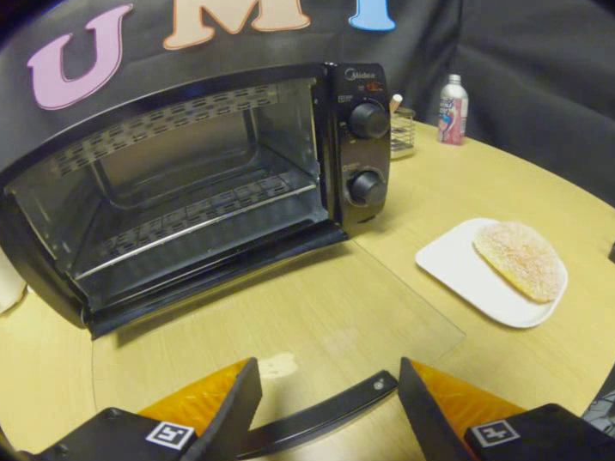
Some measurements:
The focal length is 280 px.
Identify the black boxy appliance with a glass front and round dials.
It is a toaster oven.
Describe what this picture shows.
A gripper with orange and black fingers faces a black toaster oven on a pale wooden table, with a piece of bread on a white plate to the right and colourful letters on the dark backdrop.
From the camera's viewpoint, is the round wooden table near (553, 196) closer in than the white plate near (459, 268)?
Nope.
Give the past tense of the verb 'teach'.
The past tense of 'teach' is 'taught'.
Estimate the camera's range to the round flat bread near (521, 260).
Approximately 21.3 cm.
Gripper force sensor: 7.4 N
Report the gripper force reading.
The gripper force reading is 7.4 N.
From the camera, how far is the small bottle near (451, 110)?
Approximately 50.4 cm.
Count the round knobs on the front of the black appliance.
Two knobs
Measure how far the small bottle near (451, 110) and the round flat bread near (521, 260) are from each other.
Approximately 45.8 cm.
